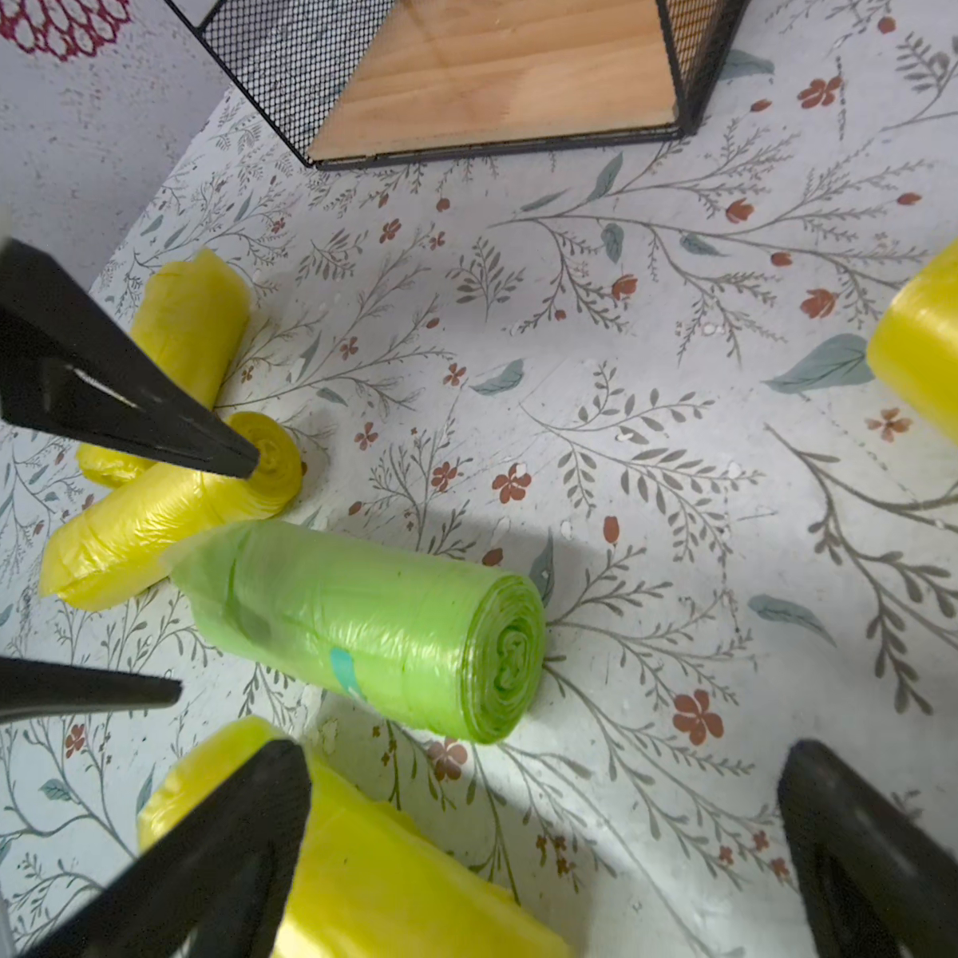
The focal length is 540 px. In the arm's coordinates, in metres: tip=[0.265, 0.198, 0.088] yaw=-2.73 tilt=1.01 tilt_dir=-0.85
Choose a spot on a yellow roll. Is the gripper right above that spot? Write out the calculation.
Yellow roll: pixel (380, 879)
Spot straight below the gripper: (661, 773)
Offset right in the picture ~ -0.067 m
Offset up in the picture ~ -0.024 m
Picture right, in the arm's axes = (cos(yaw), sin(yaw)) = (cos(-2.73), sin(-2.73)) = (-0.916, -0.400)
Picture up, in the arm's axes = (-sin(yaw), cos(yaw)) = (0.400, -0.916)
Move = offset right * picture right + offset up * picture up = -0.067 * (-0.916, -0.400) + (-0.024) * (0.400, -0.916) = (0.052, 0.049) m
Goal = tip + move = (0.265, 0.198) + (0.052, 0.049) = (0.317, 0.247) m
Distance to move = sqrt(0.052**2 + 0.049**2) = 0.071 m
Lined up (within 0.02 m)? 0.071 >= 0.02, so no
